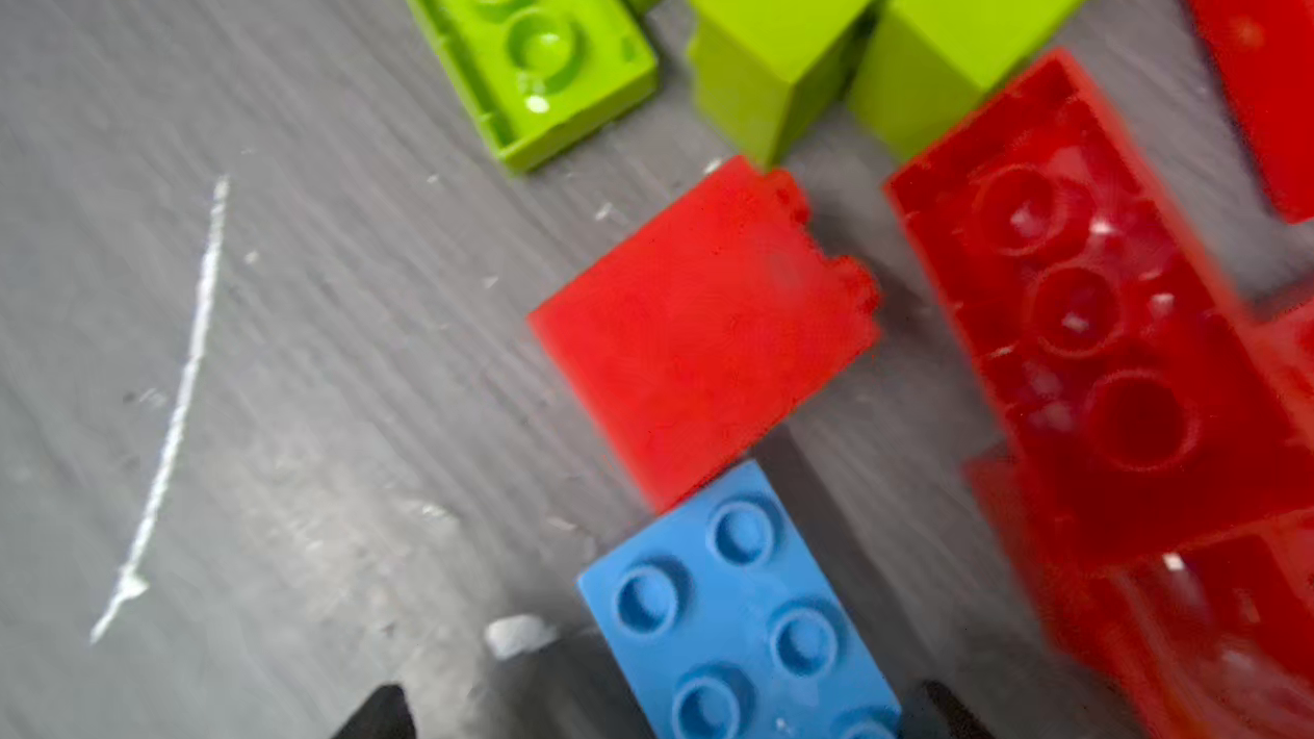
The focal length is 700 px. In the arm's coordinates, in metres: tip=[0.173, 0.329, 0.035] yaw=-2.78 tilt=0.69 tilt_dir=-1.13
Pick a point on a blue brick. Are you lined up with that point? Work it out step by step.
Blue brick: pixel (743, 658)
Spot straight below the gripper: (657, 708)
Offset right in the image: about 0.012 m
Offset up in the image: about 0.006 m
Image right, in the arm's axes = (cos(yaw), sin(yaw)) = (cos(-2.78), sin(-2.78)) = (-0.935, -0.354)
Image up, in the arm's axes = (-sin(yaw), cos(yaw)) = (0.354, -0.935)
Move = offset right * image right + offset up * image up = 0.012 * (-0.935, -0.354) + 0.006 * (0.354, -0.935) = (-0.009, -0.010) m
New position = tip + move = (0.173, 0.329) + (-0.009, -0.010) = (0.164, 0.319) m
Distance to move = sqrt((-0.009)^2 + (-0.010)^2) = 0.013 m
Lined up (within 0.02 m)? 0.013 < 0.02, so yes
